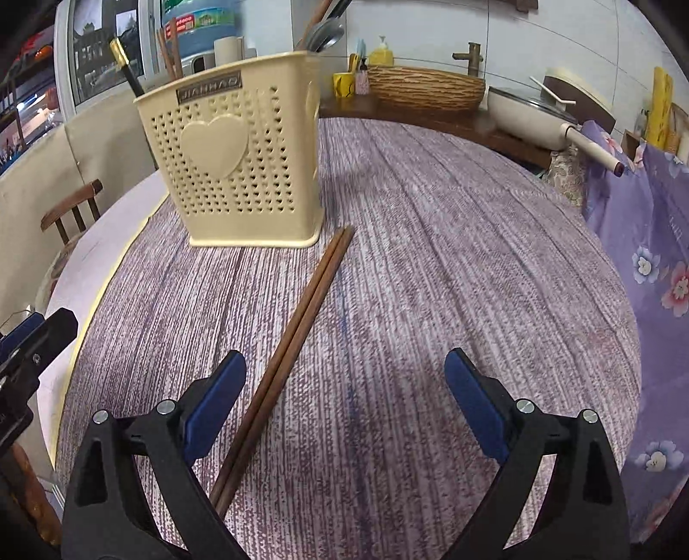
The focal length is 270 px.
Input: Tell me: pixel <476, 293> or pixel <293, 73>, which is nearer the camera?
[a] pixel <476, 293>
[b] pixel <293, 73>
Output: [b]
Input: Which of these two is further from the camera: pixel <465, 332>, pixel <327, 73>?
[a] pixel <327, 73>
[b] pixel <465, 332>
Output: [a]
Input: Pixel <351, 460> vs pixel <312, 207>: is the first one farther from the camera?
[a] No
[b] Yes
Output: [a]
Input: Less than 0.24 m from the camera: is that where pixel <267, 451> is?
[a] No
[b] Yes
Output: [b]
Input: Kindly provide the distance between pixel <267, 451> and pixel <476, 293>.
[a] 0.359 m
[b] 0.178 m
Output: [b]
